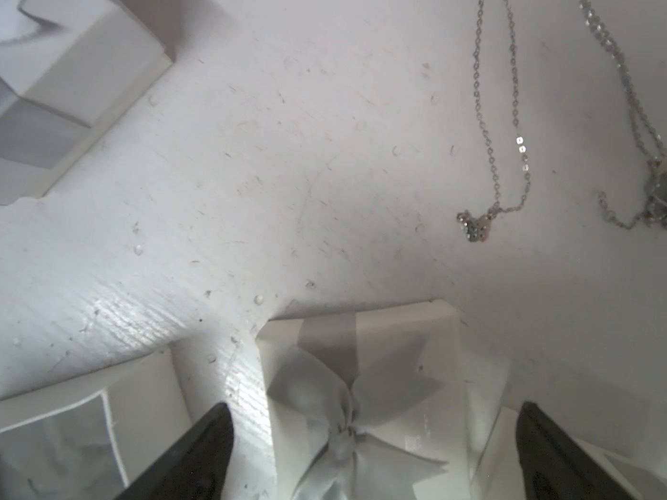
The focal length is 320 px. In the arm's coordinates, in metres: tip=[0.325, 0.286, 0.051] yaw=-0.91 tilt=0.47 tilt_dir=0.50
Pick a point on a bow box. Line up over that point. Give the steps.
Bow box: pixel (364, 375)
Spot straight below the gripper: (373, 389)
Offset right in the picture ≈ -0.003 m
Offset up in the picture ≈ 0.004 m
Picture right, in the arm's axes = (cos(yaw), sin(yaw)) = (cos(-0.91), sin(-0.91)) = (0.614, -0.790)
Picture up, in the arm's axes = (-sin(yaw), cos(yaw)) = (0.790, 0.614)
Move = offset right * picture right + offset up * picture up = -0.003 * (0.614, -0.790) + 0.004 * (0.790, 0.614) = (0.001, 0.005) m
New position = tip + move = (0.325, 0.286) + (0.001, 0.005) = (0.326, 0.291) m
Length of the move = sqrt(0.001^2 + 0.005^2) = 0.005 m
Already lined up (within 0.02 m)? 0.005 < 0.02, so yes
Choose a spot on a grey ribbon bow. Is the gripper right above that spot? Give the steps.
Grey ribbon bow: pixel (360, 474)
Spot straight below the gripper: (373, 389)
Offset right in the picture ≈ -0.004 m
Offset up in the picture ≈ -0.028 m
Picture right, in the arm's axes = (cos(yaw), sin(yaw)) = (cos(-0.91), sin(-0.91)) = (0.614, -0.790)
Picture up, in the arm's axes = (-sin(yaw), cos(yaw)) = (0.790, 0.614)
Move = offset right * picture right + offset up * picture up = -0.004 * (0.614, -0.790) + (-0.028) * (0.790, 0.614) = (-0.025, -0.014) m
New position = tip + move = (0.325, 0.286) + (-0.025, -0.014) = (0.300, 0.272) m
Length of the move = sqrt((-0.025)^2 + (-0.014)^2) = 0.029 m
Lined up (within 0.02 m)? 0.029 >= 0.02, so no
